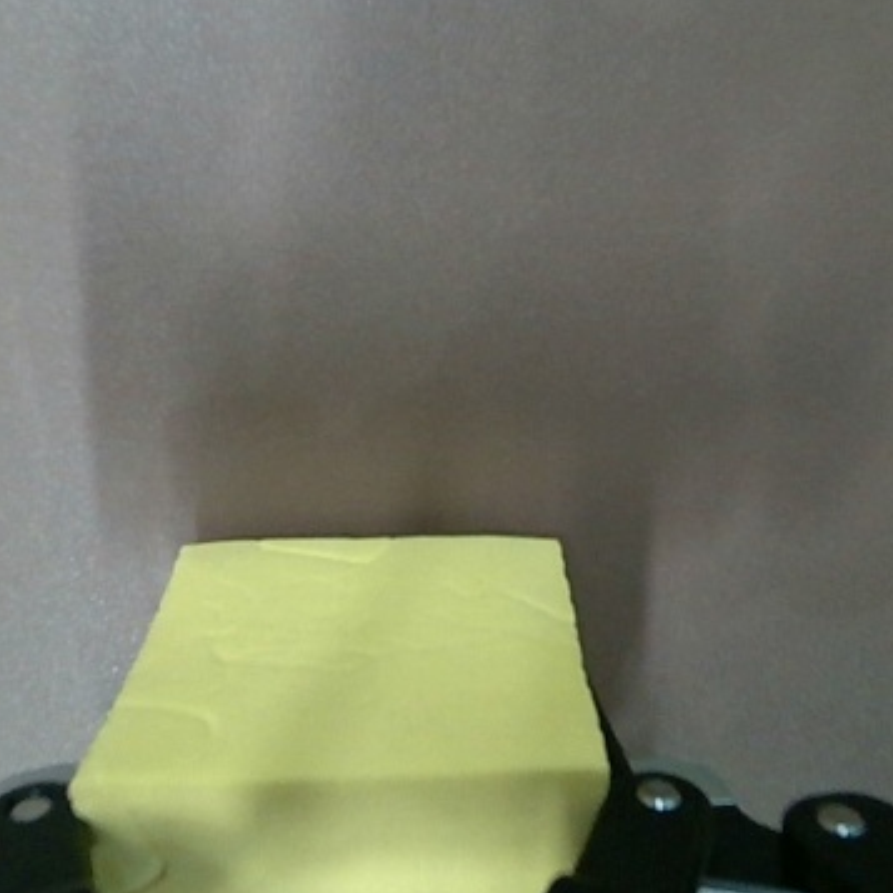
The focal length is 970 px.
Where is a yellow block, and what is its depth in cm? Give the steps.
Location: (348, 746)
Endpoints: (96, 739), (601, 739)
Size in the image = 601 - 96 = 505 px
Actual size ≈ 6.0 cm
Distance = focal length * actual size / size in the image = 970 * 6.0 / 505 = 11.5 cm
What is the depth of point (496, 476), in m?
0.17
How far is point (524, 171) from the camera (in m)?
0.16
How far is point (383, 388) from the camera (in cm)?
16.3
